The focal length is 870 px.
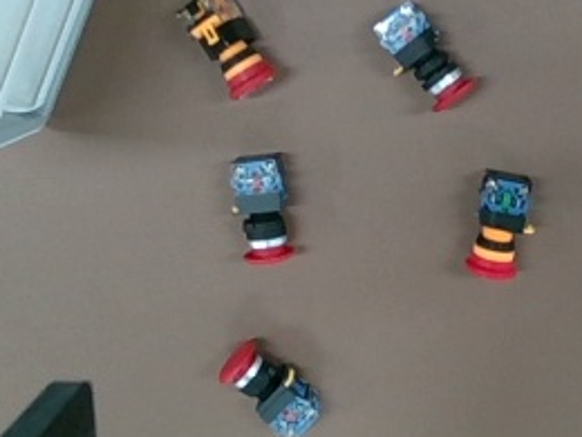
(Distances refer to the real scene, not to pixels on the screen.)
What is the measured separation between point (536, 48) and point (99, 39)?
0.32 m

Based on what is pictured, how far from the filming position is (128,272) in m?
0.70

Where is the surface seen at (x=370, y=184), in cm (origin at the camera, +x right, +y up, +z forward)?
(6.0, 2.5, 65.1)

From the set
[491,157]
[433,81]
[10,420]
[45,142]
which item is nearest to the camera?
[433,81]

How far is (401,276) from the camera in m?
0.67

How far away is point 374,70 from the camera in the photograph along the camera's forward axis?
2.055 ft

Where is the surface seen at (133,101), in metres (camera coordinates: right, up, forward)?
(-0.116, 0.088, 0.662)

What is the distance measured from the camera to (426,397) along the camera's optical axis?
0.69 m

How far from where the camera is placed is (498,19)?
602mm

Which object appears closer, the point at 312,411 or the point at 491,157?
the point at 491,157

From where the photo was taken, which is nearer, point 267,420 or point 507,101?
point 507,101

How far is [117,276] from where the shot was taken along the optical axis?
0.70 meters

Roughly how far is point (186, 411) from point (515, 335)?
26.7cm

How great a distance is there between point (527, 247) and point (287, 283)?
0.18 metres

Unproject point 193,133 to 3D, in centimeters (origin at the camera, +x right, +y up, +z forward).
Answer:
(-7.2, 6.4, 66.1)

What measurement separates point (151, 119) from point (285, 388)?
0.23 meters

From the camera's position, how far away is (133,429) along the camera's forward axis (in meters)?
0.74

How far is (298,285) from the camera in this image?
0.68m

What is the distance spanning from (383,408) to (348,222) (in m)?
0.15

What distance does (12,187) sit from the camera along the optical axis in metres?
0.69

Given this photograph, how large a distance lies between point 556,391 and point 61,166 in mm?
417

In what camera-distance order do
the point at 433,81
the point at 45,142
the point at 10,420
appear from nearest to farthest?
the point at 433,81, the point at 45,142, the point at 10,420

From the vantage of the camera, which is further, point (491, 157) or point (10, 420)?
point (10, 420)
